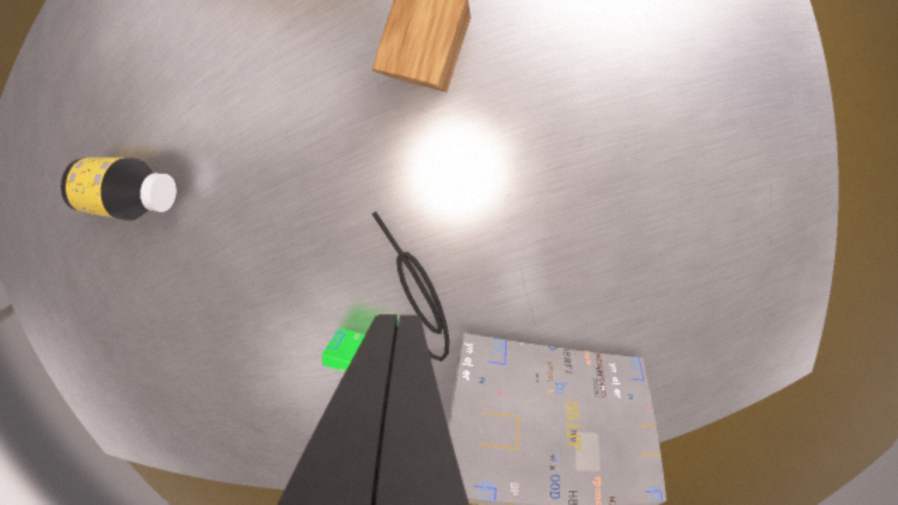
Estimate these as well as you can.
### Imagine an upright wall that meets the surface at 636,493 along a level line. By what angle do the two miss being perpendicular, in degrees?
72

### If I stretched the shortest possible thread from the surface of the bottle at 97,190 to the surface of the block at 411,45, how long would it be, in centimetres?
19

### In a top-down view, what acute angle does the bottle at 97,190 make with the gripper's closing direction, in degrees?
5

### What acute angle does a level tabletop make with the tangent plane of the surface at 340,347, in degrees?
90

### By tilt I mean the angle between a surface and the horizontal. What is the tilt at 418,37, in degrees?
0

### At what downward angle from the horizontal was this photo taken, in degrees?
68

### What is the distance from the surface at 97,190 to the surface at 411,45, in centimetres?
28

